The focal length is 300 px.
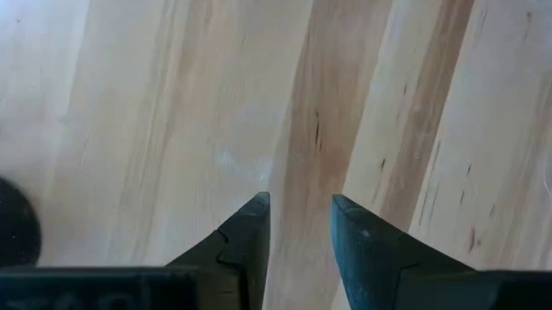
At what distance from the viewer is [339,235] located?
0.339 feet

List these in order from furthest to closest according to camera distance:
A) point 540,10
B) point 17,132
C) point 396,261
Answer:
point 17,132
point 540,10
point 396,261

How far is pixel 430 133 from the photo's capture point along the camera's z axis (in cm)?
17.3

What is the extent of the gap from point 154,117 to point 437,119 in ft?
0.555

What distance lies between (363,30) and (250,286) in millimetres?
155

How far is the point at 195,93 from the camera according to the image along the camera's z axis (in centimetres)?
18.1

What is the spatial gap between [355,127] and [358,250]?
10.3 cm

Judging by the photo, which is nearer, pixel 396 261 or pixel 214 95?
pixel 396 261

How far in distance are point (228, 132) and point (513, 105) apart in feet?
0.544

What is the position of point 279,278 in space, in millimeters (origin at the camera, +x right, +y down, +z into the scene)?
(2, 76, 182)

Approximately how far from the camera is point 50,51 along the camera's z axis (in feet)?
0.612

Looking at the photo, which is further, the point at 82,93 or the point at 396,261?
the point at 82,93

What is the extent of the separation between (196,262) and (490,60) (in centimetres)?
19.2

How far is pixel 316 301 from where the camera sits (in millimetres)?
181

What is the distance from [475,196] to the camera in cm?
17.2

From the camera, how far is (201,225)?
18.4 centimetres

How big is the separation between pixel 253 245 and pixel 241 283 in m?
0.011

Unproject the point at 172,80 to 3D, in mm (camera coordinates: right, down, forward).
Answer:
(-63, -45, 182)

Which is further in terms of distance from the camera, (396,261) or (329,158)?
(329,158)

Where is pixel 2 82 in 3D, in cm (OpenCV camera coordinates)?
(-17.5, -4.6, 19.0)

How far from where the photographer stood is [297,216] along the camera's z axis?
180mm

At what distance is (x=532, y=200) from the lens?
0.170 metres

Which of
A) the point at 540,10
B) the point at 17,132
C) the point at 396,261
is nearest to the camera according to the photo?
the point at 396,261
